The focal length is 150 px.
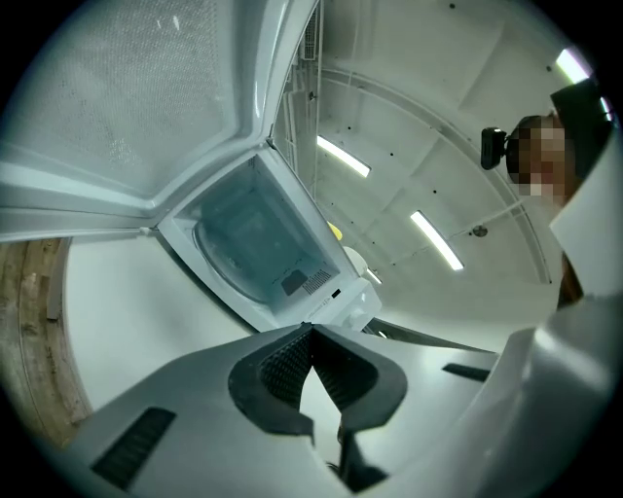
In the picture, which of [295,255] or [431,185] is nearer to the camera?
[295,255]

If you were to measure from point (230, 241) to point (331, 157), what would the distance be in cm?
365.0

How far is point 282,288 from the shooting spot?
39.7cm

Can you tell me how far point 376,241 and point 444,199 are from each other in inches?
89.31

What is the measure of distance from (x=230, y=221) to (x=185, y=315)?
0.344 m

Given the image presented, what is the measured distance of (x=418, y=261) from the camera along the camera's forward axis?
3.230 metres

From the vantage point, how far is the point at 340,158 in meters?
2.325

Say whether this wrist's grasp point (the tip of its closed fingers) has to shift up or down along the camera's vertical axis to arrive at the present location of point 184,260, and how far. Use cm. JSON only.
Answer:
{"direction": "up", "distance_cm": 3.6}

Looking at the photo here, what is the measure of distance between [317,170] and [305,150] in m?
0.818

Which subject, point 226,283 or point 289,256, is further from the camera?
point 289,256

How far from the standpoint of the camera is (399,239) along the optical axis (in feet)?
11.045

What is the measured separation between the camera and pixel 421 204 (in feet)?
7.982

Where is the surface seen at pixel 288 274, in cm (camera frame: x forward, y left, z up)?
(44.8, 7.0, -8.0)

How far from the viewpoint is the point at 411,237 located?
3099mm

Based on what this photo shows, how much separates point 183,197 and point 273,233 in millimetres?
322

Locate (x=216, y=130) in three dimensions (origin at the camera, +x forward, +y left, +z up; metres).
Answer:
(0.122, 0.108, 0.136)

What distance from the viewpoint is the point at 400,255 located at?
3.625 meters

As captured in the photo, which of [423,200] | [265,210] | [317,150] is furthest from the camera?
[317,150]

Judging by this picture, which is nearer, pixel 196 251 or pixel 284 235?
pixel 196 251

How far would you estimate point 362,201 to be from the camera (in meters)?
3.580

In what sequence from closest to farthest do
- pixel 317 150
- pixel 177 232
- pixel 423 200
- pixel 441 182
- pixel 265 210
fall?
pixel 177 232
pixel 265 210
pixel 441 182
pixel 423 200
pixel 317 150

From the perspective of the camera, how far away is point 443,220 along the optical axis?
223.9cm

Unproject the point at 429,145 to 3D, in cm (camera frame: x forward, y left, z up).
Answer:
(160.4, -182.8, 160.8)

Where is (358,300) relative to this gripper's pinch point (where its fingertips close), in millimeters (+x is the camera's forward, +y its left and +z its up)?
(183, -92, -55)

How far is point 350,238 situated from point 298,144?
337.4 cm

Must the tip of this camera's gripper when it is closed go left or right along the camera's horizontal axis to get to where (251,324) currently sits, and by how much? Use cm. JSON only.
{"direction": "left", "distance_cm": 11.8}

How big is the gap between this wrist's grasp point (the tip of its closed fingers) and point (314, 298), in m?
0.191
